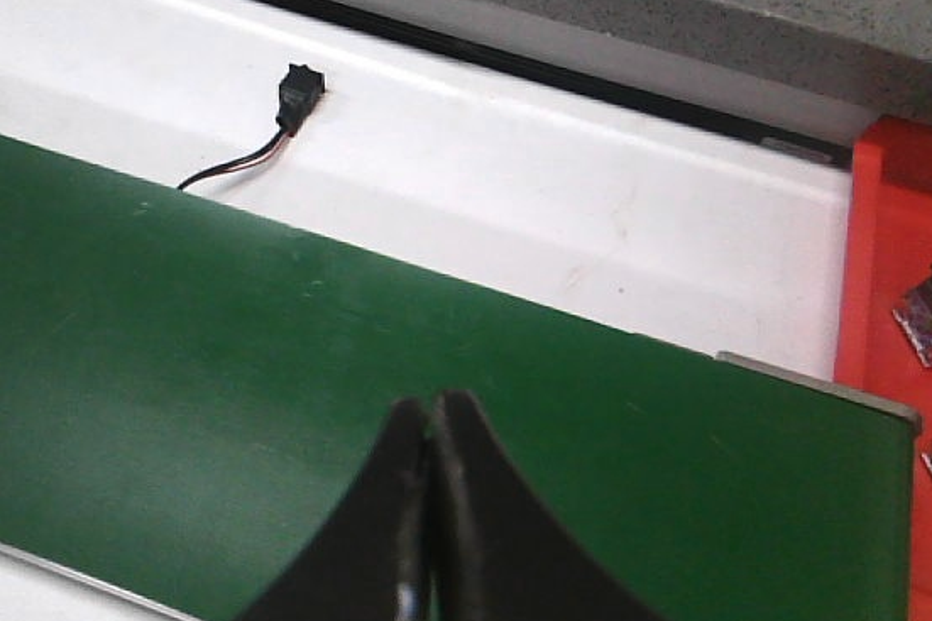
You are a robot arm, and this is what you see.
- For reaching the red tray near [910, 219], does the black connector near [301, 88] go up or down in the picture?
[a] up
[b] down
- b
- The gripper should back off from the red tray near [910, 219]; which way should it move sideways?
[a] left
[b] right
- a
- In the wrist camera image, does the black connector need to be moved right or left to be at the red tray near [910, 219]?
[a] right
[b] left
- a
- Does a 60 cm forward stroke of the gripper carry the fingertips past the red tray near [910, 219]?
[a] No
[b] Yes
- b
